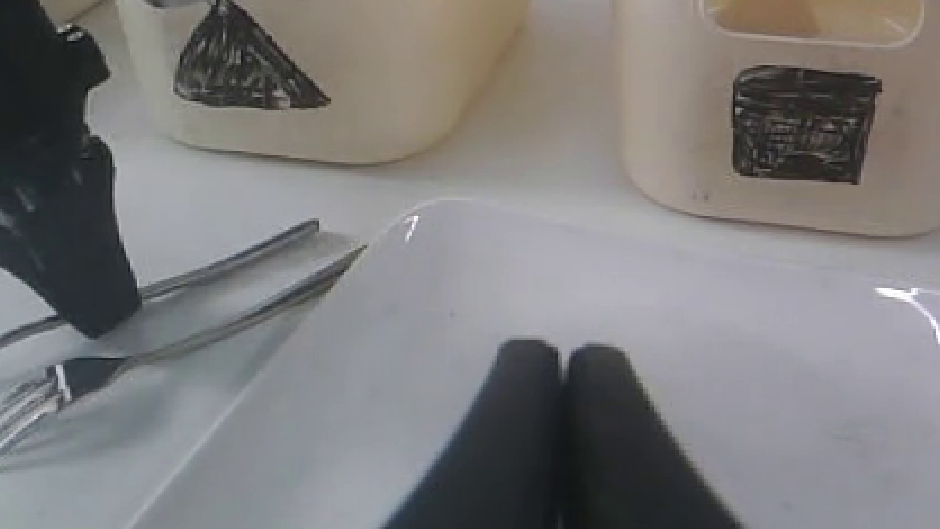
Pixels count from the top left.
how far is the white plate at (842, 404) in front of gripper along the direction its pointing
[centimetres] 20.8 centimetres
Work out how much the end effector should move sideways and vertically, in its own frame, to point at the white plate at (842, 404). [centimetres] right: 9.5 centimetres; down: 14.2 centimetres
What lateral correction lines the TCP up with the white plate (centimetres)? right: 9.5 centimetres
